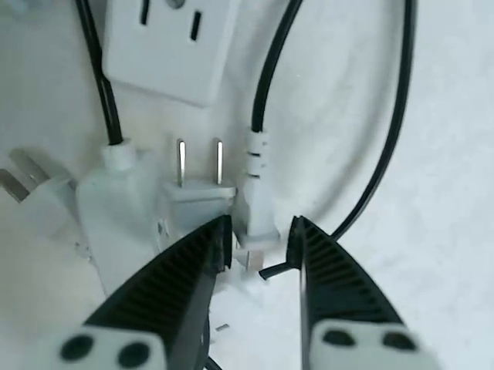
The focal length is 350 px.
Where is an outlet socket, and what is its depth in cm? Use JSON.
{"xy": [170, 43], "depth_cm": 8.4}
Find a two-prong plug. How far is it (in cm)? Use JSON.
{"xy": [197, 188], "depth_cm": 11.9}
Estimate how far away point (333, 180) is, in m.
0.13
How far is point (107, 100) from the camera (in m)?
0.10
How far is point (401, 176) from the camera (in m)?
0.12
